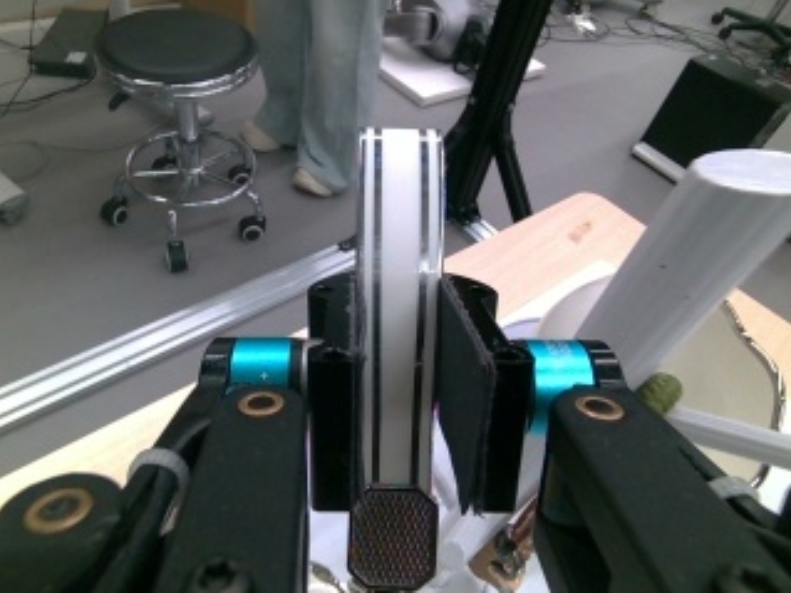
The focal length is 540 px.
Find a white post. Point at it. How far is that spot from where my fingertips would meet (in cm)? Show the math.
Where the fingertips would meet: pixel (393, 325), depth ≈ 11.2 cm
White post: pixel (712, 259), depth ≈ 9.8 cm
Ahead = object depth - fingertip depth = 9.8 - 11.2 = -1.4 cm
Right of the fingertips ≈ 5.8 cm
Down from the fingertips ≈ -1.3 cm
Distance = sqrt(ahead^2 + right^2 + down^2) = sqrt((-1.4)^2 + 5.8^2 + (-1.3)^2) = 6.1 cm
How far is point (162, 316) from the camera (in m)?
1.145
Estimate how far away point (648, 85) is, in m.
2.253
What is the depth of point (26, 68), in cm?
169.8
